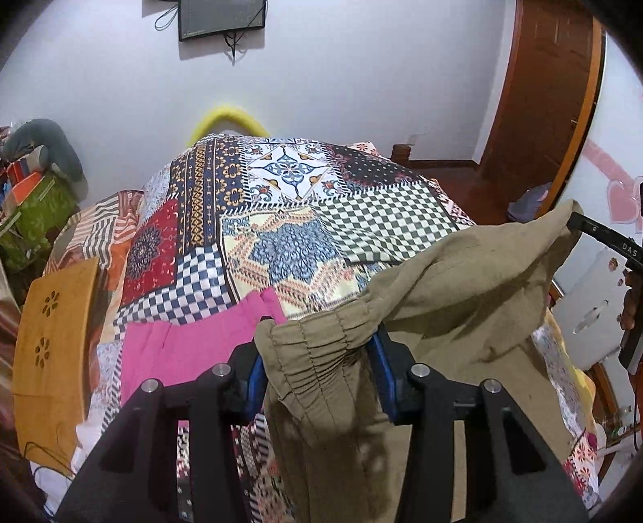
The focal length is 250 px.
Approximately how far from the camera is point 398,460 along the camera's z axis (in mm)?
123

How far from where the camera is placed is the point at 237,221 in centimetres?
42.3

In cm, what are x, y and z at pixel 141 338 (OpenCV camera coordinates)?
(-26.4, 11.3, 28.5)

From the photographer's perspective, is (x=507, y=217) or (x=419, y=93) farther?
(x=507, y=217)

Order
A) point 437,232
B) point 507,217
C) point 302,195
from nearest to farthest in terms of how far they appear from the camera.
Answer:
point 437,232 → point 302,195 → point 507,217

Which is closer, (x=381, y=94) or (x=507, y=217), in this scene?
(x=381, y=94)

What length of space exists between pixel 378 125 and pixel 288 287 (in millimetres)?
1469

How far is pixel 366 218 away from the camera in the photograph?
1.500 ft

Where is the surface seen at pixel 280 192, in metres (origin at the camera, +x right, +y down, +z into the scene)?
(-0.082, -0.136, 0.479)

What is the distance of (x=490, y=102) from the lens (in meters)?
1.442

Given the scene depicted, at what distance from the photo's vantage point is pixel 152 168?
1063mm

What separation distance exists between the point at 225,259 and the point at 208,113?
1063 millimetres

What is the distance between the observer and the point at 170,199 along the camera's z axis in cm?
44.1

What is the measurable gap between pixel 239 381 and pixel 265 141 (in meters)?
0.597

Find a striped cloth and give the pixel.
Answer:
[106, 226]

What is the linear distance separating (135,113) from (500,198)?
253.9 cm

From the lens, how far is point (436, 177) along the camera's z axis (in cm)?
174.0

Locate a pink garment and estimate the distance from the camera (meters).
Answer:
(187, 344), 0.298 meters

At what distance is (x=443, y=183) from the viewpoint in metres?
1.685
